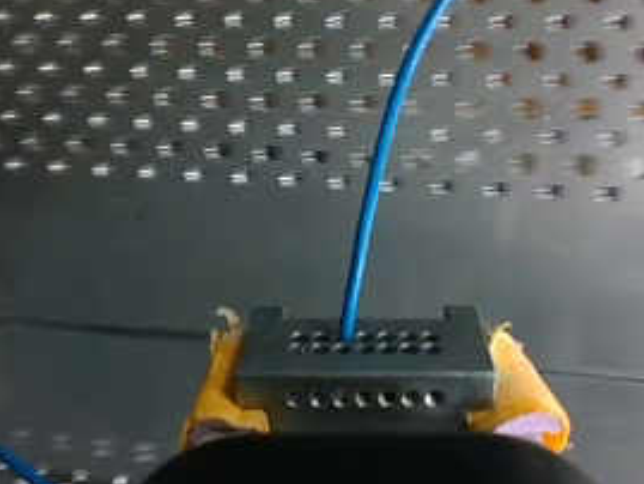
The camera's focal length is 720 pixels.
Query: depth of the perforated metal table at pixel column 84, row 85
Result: 29.9 cm
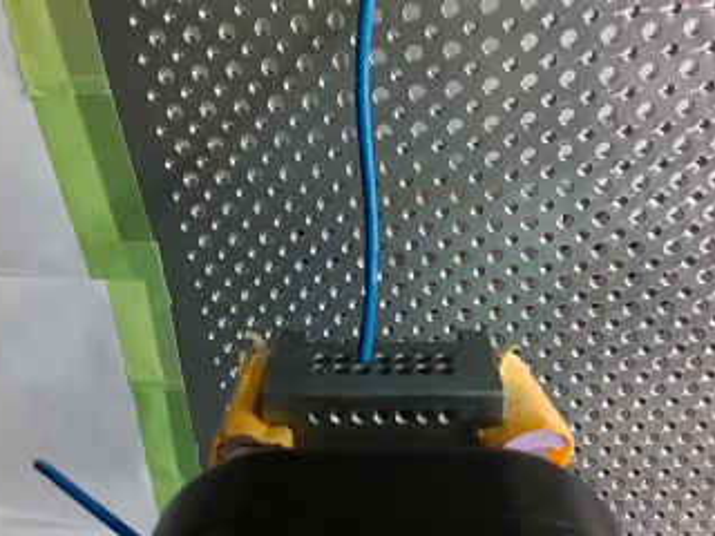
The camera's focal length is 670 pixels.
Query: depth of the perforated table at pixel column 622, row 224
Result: 38.7 cm
